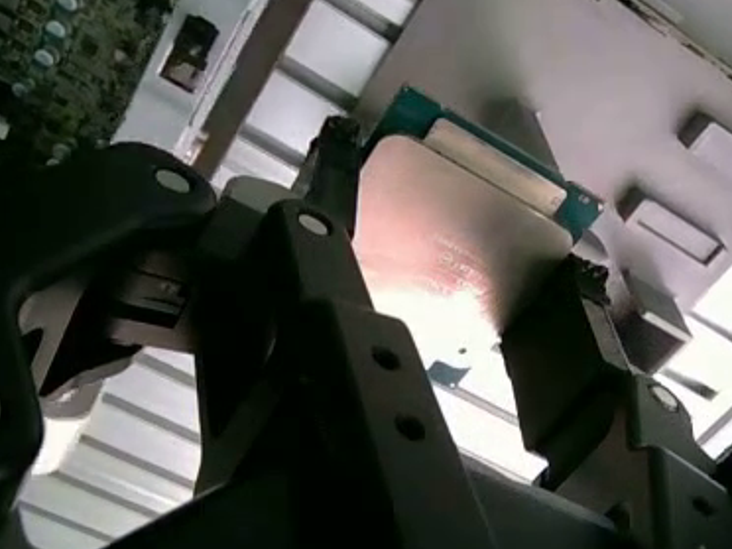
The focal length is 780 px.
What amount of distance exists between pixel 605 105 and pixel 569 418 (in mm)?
281

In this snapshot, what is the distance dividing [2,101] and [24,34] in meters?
0.03

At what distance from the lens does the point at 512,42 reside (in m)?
0.36

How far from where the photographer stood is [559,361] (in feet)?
0.44

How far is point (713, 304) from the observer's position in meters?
0.44

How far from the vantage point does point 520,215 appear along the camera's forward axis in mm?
141

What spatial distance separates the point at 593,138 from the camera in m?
0.38

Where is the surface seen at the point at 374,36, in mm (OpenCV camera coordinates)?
(4, -112, 370)

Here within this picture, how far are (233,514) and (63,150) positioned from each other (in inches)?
13.27

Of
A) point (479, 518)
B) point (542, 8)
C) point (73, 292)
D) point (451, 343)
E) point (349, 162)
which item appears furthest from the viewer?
point (542, 8)

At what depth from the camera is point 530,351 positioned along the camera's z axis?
0.14m

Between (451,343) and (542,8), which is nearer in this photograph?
(451,343)

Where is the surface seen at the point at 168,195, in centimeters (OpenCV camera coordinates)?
(-2.6, -1.0, 10.5)

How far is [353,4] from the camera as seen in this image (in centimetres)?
36.3

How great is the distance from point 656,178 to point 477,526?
0.36 metres

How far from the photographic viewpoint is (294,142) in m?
0.40

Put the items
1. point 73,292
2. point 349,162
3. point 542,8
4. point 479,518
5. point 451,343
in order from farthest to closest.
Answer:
point 542,8 → point 451,343 → point 349,162 → point 73,292 → point 479,518

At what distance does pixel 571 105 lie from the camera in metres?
0.38

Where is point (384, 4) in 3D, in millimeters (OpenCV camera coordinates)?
(9, -124, 363)

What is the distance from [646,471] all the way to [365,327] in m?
0.04

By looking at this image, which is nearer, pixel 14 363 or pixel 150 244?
pixel 14 363

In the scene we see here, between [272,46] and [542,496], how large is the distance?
0.993 ft

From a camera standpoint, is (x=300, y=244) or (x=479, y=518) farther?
(x=300, y=244)
